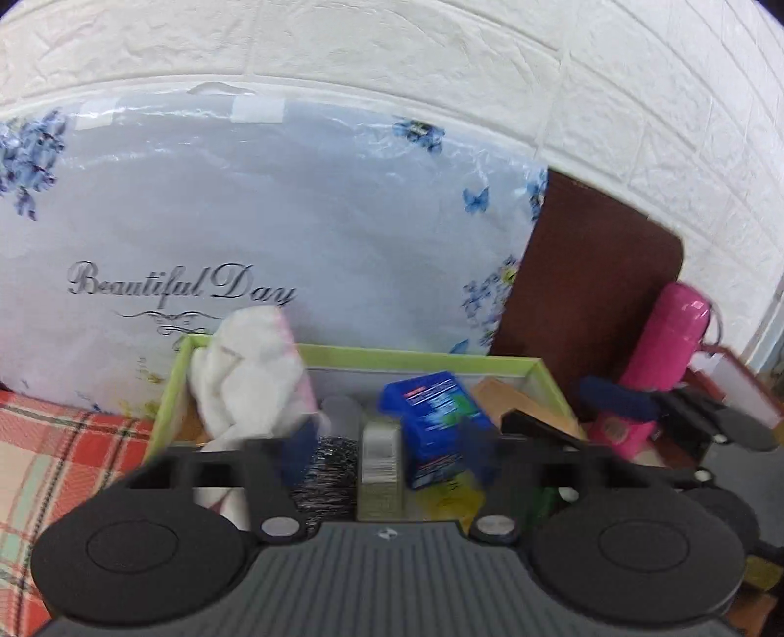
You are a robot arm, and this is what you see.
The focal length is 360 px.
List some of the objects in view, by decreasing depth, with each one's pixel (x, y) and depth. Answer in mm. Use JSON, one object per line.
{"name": "green storage box", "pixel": [362, 374], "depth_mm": 267}
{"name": "brown board", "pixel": [593, 270], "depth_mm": 265}
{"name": "pink bottle", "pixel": [675, 327], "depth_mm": 262}
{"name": "yellow packet", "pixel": [459, 498], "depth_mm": 226}
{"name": "blue box", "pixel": [429, 409], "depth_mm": 210}
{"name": "white cloth", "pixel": [251, 379], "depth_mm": 177}

